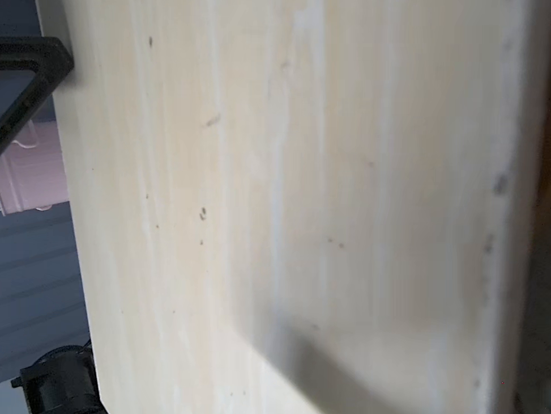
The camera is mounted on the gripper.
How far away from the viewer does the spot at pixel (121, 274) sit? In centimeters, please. 21.8 cm
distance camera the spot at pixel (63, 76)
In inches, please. 9.2 in
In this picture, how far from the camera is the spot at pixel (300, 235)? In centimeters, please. 8.8 cm
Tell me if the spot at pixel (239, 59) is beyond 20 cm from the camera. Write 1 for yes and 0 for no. 0
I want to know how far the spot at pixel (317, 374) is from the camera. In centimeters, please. 9.5 cm
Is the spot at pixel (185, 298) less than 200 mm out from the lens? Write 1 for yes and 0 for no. 1
